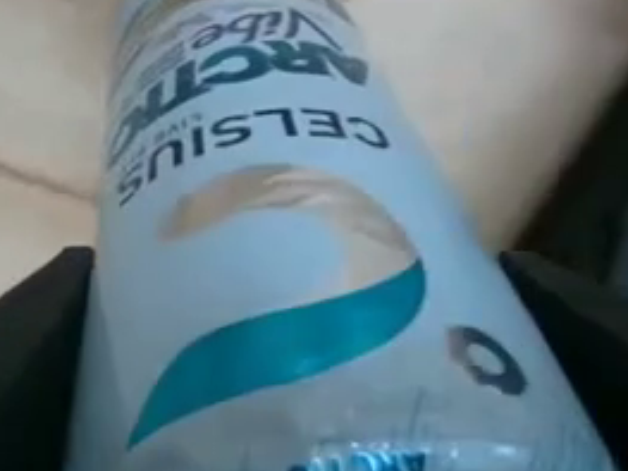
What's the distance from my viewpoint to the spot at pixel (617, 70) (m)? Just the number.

0.220

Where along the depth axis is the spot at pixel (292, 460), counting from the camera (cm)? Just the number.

6.4

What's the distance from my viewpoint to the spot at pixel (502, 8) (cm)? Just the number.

20.3

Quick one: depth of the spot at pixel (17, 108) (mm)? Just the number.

195

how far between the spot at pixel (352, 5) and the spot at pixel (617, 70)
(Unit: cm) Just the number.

7.9

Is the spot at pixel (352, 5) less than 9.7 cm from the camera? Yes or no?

no

